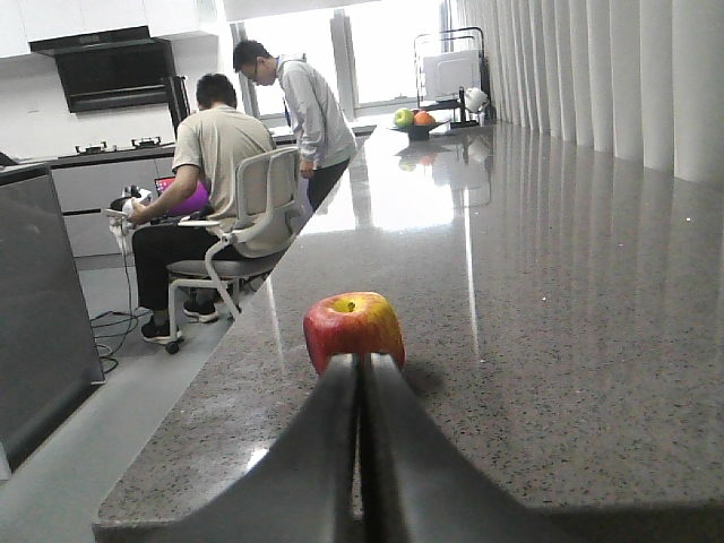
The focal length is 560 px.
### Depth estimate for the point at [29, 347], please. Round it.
Around 79 in.

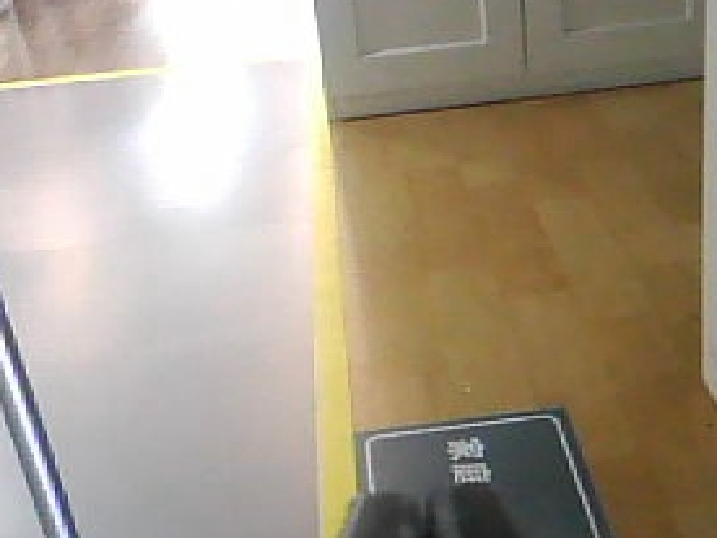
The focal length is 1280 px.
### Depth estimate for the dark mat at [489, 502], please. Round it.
Around 4 in.

